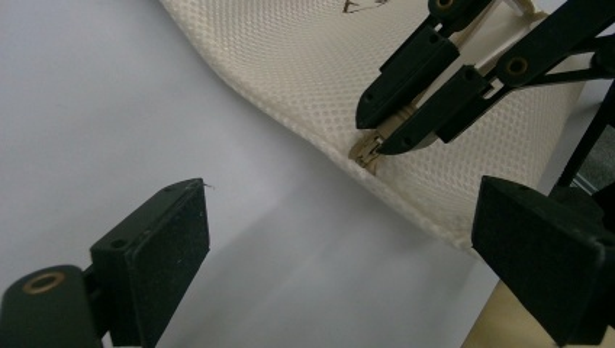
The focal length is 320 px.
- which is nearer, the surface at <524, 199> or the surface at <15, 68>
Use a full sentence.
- Comparing how far the surface at <524, 199> and the surface at <15, 68> are from the camera, the nearer is the surface at <524, 199>.
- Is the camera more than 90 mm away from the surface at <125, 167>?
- Yes.
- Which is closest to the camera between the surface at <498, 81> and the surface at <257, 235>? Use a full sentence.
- Weighing the surface at <498, 81> against the surface at <257, 235> for camera distance, the nearer is the surface at <498, 81>.
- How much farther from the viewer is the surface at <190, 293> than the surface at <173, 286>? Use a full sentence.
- The distance from the camera to the surface at <190, 293> minus the distance to the surface at <173, 286> comes out to 50 mm.
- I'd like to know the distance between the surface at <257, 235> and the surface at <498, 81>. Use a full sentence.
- The real-world distance between the surface at <257, 235> and the surface at <498, 81> is approximately 108 mm.
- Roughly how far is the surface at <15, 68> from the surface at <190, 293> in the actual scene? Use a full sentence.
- The surface at <15, 68> and the surface at <190, 293> are 136 mm apart.
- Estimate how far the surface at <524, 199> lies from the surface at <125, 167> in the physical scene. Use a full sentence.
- The actual distance between the surface at <125, 167> and the surface at <524, 199> is close to 149 mm.
